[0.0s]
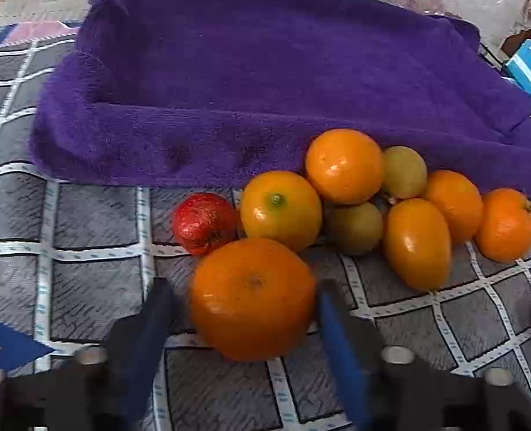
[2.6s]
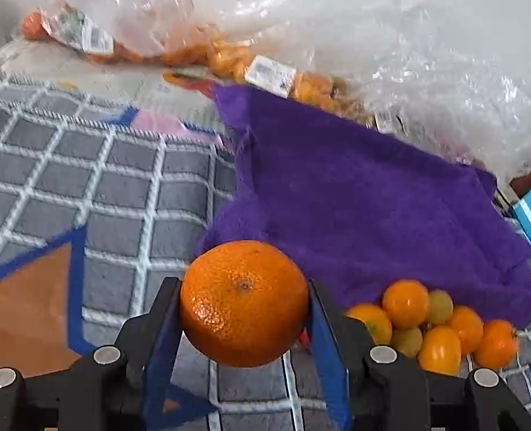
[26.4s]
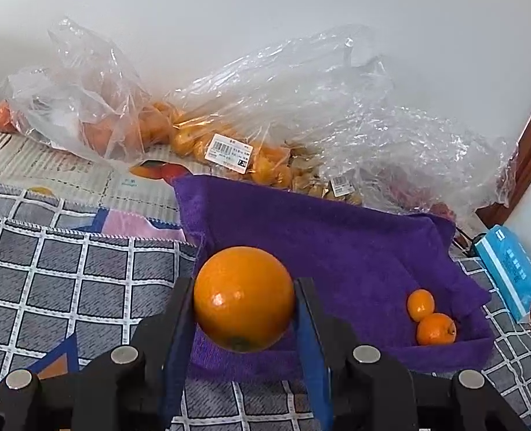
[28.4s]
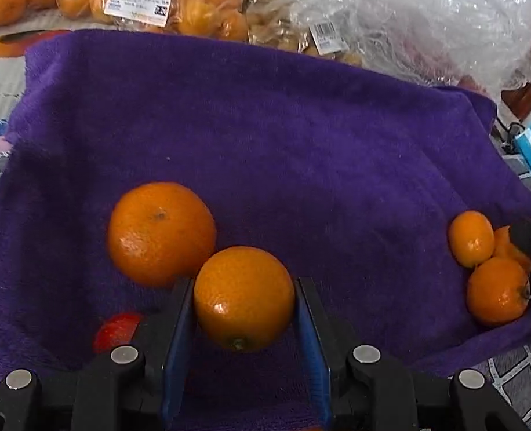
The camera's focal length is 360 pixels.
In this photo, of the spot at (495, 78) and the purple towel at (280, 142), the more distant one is the spot at (495, 78).
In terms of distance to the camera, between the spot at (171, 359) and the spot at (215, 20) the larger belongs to the spot at (215, 20).
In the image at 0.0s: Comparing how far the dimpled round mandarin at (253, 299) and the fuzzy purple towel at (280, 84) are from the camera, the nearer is the dimpled round mandarin.
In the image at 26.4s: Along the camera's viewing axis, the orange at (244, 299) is 10 cm out.
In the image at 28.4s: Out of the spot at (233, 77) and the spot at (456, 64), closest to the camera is the spot at (233, 77).
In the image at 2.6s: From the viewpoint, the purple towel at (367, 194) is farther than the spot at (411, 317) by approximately 13 cm.
